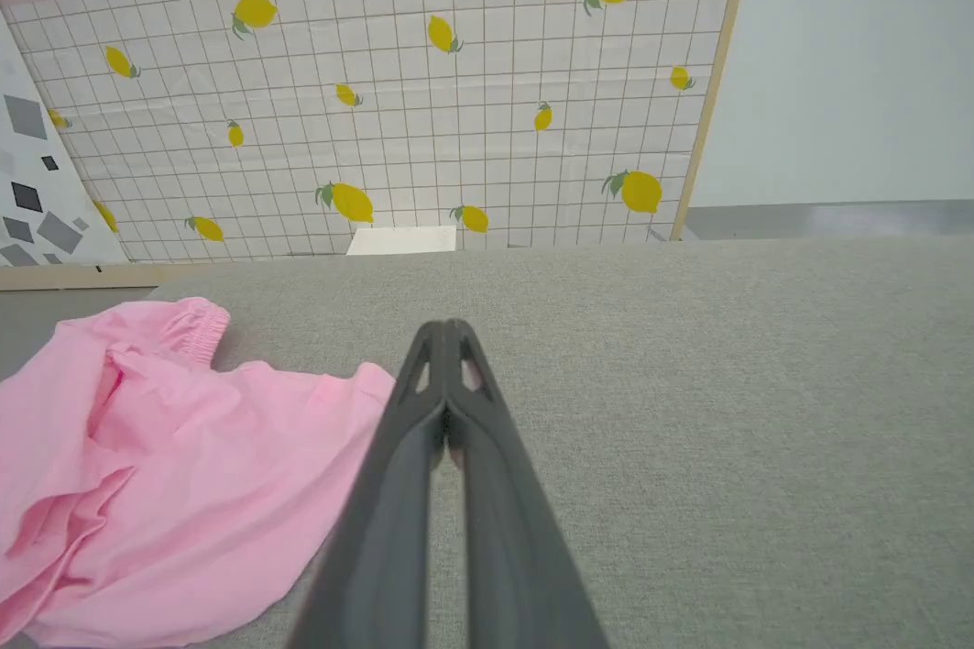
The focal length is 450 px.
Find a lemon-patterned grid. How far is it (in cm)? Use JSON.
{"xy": [471, 100], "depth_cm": 80.3}
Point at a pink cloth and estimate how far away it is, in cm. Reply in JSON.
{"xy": [149, 473], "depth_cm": 22.2}
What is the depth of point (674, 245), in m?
0.424
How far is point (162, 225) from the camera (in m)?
1.002
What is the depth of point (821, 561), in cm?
18.7
